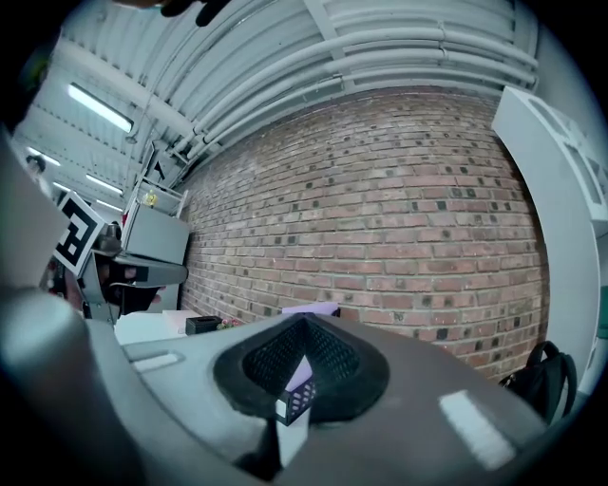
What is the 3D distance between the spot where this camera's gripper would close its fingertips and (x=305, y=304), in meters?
0.508

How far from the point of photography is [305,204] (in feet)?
2.309

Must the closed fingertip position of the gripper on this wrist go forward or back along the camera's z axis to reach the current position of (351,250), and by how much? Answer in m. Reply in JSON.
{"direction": "forward", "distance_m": 0.444}

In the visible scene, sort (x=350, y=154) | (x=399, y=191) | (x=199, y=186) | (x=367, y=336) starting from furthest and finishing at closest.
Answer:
(x=199, y=186)
(x=350, y=154)
(x=399, y=191)
(x=367, y=336)

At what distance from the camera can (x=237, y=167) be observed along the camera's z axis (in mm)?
1141

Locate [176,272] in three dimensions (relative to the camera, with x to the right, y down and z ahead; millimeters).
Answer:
(-164, 39, 146)

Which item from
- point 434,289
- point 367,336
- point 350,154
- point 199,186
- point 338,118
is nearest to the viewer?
point 367,336

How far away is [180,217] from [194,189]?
1.364ft

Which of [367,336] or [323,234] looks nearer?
[367,336]

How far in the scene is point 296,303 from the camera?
1.925 ft

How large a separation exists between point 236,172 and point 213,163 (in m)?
0.764

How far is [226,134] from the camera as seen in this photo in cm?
119.9

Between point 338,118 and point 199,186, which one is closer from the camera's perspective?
point 338,118

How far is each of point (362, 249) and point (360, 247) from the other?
0.011m

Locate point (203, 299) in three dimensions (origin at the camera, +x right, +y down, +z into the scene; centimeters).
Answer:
(-73.3, 41.8, 88.1)

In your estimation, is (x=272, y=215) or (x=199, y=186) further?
(x=199, y=186)

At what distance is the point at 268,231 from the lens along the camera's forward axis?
2.504 ft

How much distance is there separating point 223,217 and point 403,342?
118.4 cm

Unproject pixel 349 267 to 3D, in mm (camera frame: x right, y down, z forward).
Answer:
(173, 97, 537)

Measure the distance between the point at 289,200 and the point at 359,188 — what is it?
0.365m

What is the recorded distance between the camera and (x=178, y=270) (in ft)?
0.499

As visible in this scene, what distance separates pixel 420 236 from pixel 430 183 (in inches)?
9.86

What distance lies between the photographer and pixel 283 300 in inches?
24.29

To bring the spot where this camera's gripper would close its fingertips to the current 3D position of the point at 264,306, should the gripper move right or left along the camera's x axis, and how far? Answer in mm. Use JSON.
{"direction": "left", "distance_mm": 187}

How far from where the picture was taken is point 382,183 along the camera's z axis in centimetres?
56.0

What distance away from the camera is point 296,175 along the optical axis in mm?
787

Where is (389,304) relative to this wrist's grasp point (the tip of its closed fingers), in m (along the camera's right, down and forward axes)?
(0.305, 0.166, 0.334)
